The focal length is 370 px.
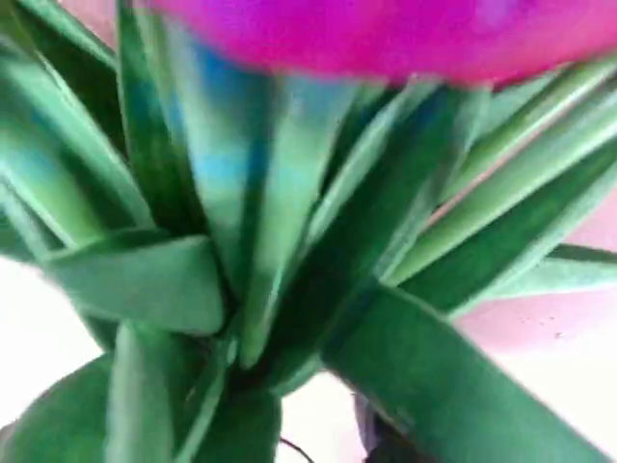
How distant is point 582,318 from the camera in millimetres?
141

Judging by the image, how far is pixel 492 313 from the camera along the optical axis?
14.4 cm

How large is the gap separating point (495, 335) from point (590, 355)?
0.144ft

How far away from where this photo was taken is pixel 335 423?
0.767 feet

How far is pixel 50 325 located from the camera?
0.186 meters

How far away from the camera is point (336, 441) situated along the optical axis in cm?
25.3

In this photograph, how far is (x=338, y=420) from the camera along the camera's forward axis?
0.228 meters

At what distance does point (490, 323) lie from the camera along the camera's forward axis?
0.487 ft

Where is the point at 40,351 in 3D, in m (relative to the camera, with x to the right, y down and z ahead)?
(-0.153, 0.066, 0.208)

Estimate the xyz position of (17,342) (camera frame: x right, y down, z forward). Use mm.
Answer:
(-162, 59, 204)

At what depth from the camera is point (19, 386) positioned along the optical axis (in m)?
0.248

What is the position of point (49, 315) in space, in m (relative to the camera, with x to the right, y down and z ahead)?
(-0.127, 0.039, 0.179)

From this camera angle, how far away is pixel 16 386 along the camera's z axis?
248 mm
